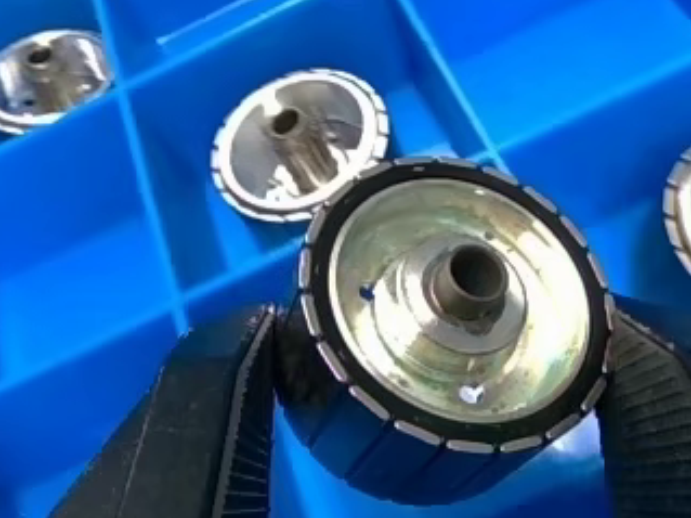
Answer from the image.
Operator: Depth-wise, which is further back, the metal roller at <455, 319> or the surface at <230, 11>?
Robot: the surface at <230, 11>
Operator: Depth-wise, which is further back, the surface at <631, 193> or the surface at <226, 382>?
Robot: the surface at <631, 193>
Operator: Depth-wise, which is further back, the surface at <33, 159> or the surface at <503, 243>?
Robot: the surface at <33, 159>
